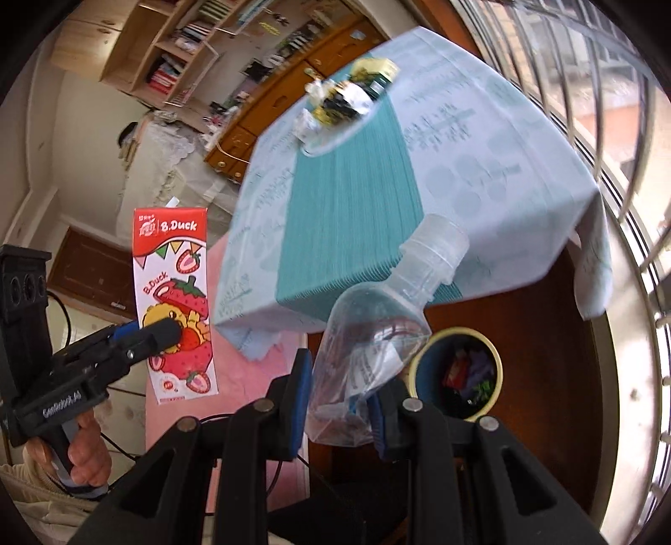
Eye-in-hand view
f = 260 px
camera to pixel (339, 74) distance pls 47.3 cm
Give me the depth of pixel (328, 134). 38.6 cm
Tell me the distance from the viewpoint to pixel (538, 270). 21.7 cm
what is distance of pixel (402, 174) to the camera 25.1 cm
Relative to the camera, is pixel (394, 173) nearer than pixel (259, 99)? (yes/no) yes
please estimate depth for pixel (386, 453) 6.6 cm
